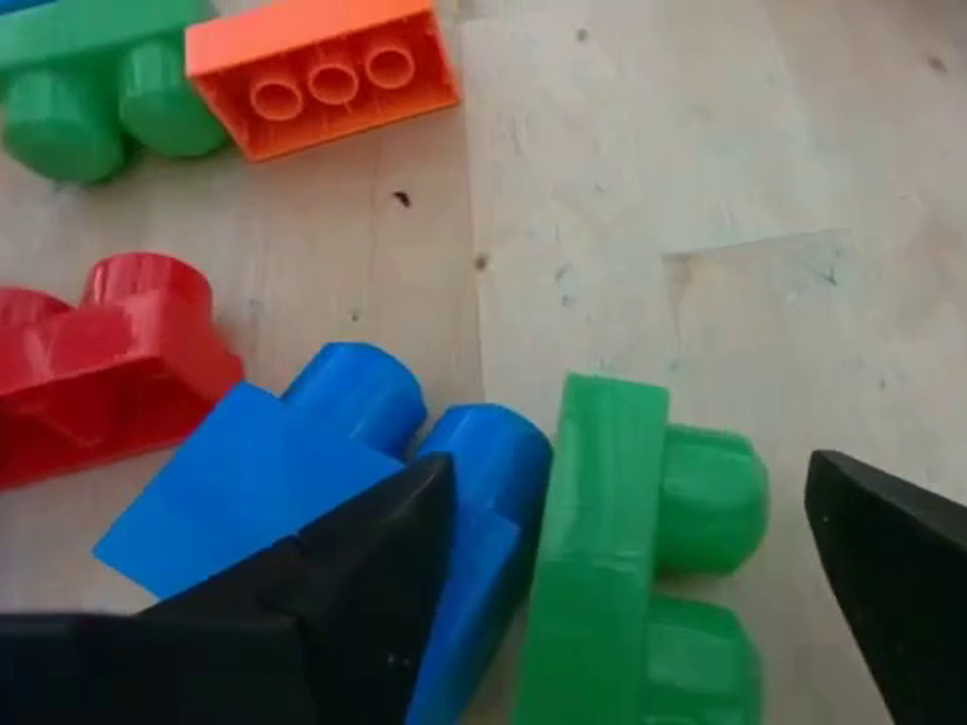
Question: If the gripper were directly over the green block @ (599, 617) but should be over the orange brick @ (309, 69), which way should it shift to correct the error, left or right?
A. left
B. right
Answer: A

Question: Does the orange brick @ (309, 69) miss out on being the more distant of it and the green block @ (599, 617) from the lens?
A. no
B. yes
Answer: A

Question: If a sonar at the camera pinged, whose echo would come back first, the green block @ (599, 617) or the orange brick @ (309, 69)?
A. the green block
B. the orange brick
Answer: A

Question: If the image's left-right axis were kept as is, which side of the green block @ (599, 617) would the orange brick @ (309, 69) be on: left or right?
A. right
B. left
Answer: B

